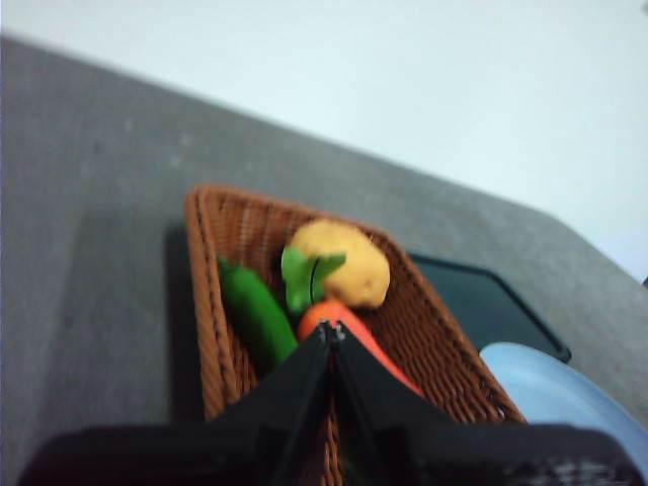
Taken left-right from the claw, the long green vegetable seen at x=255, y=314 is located forty-seven millimetres left.
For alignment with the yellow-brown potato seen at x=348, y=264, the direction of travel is right.
